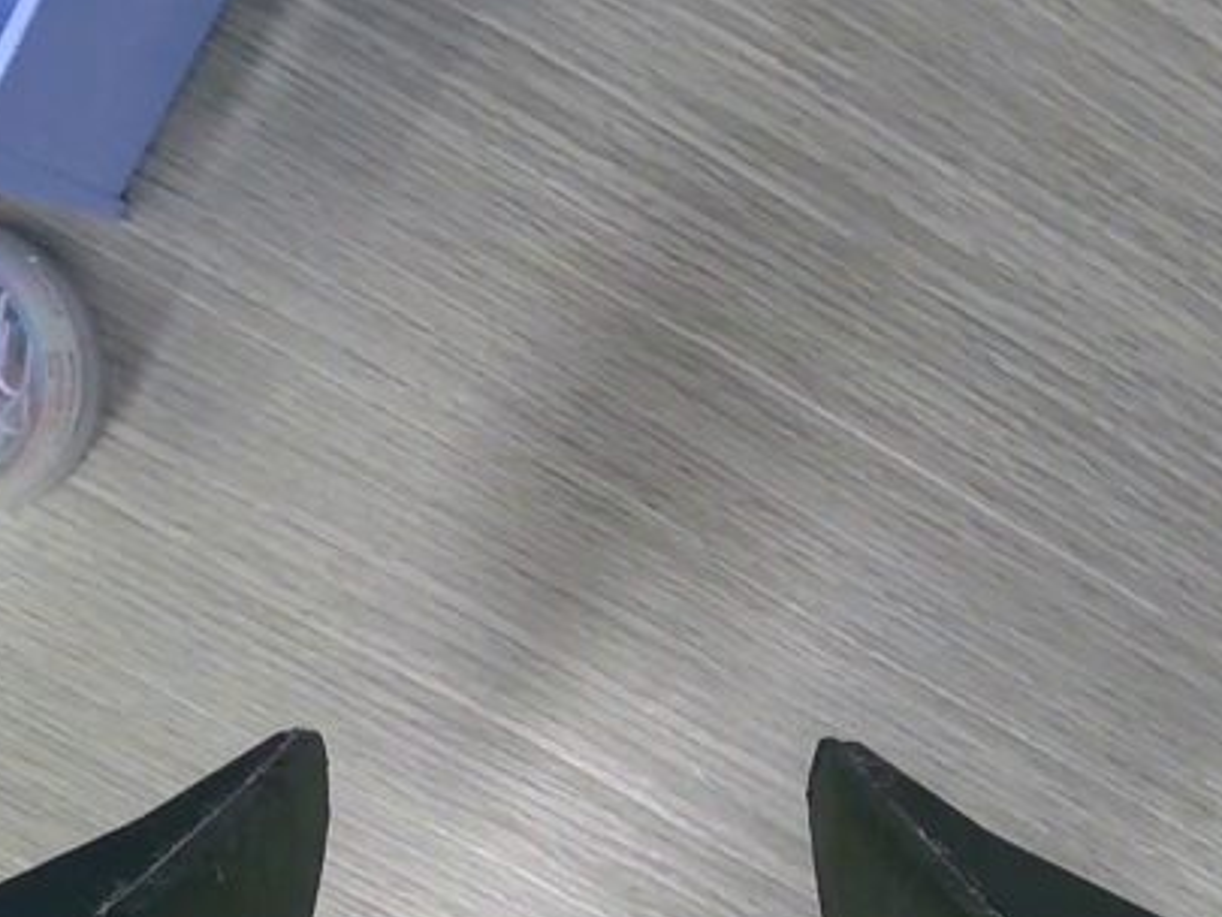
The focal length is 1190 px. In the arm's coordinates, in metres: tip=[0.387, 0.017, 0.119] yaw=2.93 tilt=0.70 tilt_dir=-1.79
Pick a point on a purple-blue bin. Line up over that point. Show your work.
Purple-blue bin: at (7, 43)
Going straight down, the gripper lands at: (567, 623)
Offset right in the picture ≈ -0.077 m
Offset up in the picture ≈ 0.094 m
Picture right, in the arm's axes = (cos(yaw), sin(yaw)) = (cos(2.93), sin(2.93)) = (-0.978, 0.210)
Picture up, in the arm's axes = (-sin(yaw), cos(yaw)) = (-0.210, -0.978)
Move = offset right × picture right + offset up × picture up = -0.077 × (-0.978, 0.210) + 0.094 × (-0.210, -0.978) = (0.056, -0.108) m
Target = tip + move = (0.387, 0.017) + (0.056, -0.108) = (0.443, -0.091) m
Length of the move = √(0.056² + (-0.108)²) = 0.122 m
Lined up to begin with (within 0.02 m)? 0.122 ≥ 0.02, so no
